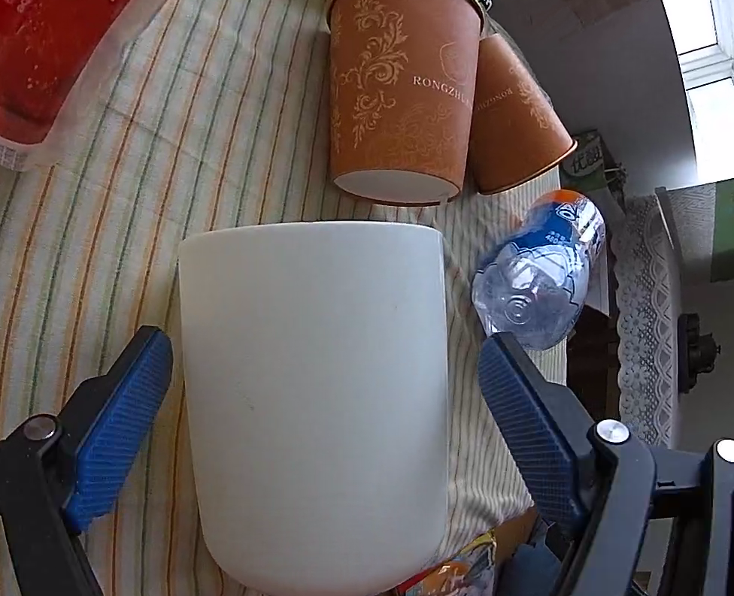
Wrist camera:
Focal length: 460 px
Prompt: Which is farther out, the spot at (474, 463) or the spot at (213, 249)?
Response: spot at (474, 463)

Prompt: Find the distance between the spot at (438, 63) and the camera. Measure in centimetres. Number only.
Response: 15.2

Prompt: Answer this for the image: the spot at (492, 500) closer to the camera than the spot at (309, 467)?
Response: No

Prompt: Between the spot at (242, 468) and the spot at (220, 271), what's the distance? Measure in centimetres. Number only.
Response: 4.4

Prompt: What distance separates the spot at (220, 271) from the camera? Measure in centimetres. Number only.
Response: 9.6

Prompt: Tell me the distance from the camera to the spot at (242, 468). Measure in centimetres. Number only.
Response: 9.5

